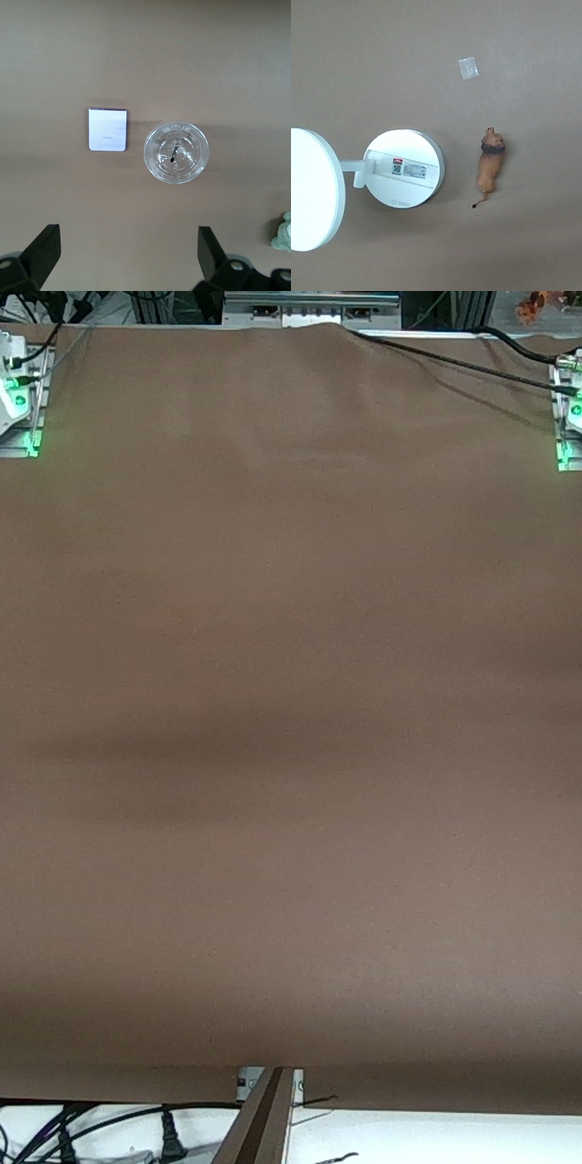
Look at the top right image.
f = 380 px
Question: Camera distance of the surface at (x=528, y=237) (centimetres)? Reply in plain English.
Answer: In this image, the depth of the surface at (x=528, y=237) is roughly 57.4 centimetres.

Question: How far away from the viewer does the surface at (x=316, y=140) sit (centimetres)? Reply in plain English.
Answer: The distance from the camera to the surface at (x=316, y=140) is 37.3 centimetres.

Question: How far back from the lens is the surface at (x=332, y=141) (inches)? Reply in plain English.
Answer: From where the picture was taken, the surface at (x=332, y=141) is about 25.1 inches away.

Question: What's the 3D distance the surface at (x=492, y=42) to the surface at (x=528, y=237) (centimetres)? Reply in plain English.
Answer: The estimated distance from the surface at (x=528, y=237) to the surface at (x=492, y=42) is 30.4 centimetres.

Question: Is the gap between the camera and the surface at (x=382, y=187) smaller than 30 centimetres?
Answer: nope

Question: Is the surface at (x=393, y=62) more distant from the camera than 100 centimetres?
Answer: nope

